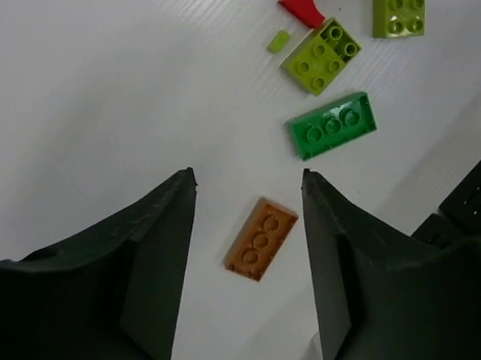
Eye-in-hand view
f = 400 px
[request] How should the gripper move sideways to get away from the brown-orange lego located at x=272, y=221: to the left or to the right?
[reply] left
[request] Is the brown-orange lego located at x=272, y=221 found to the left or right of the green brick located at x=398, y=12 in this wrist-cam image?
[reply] left
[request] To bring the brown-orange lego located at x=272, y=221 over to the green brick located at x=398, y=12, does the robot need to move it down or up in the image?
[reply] up
